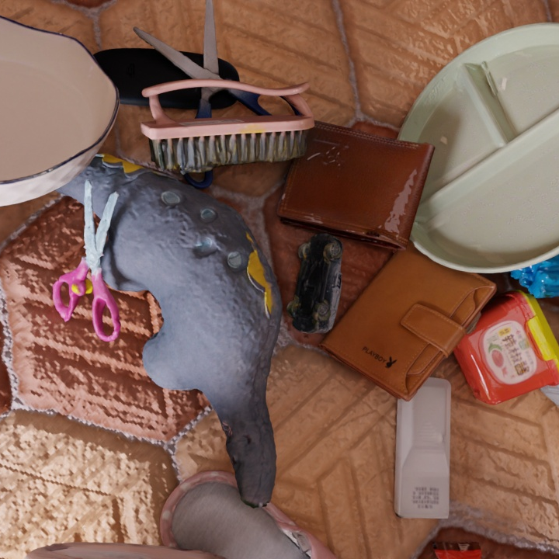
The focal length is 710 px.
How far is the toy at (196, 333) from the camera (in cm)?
58.1
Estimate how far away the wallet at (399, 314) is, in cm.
62.6
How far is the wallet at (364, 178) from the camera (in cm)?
64.2
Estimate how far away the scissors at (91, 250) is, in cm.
55.6
